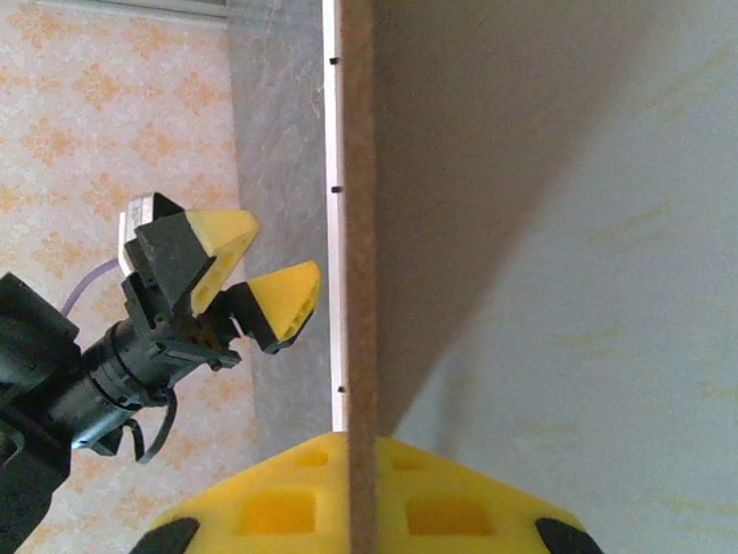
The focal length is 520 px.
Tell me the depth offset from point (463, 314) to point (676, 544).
Looks like -9.5 cm.

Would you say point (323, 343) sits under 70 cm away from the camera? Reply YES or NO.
YES

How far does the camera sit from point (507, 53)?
It's 22.8 cm away.

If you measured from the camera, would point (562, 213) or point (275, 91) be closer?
Point (562, 213).

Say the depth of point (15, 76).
61.9 cm, roughly.

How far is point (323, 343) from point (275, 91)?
It's about 25.3 cm.

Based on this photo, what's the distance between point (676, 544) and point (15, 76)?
I get 77.1 cm.

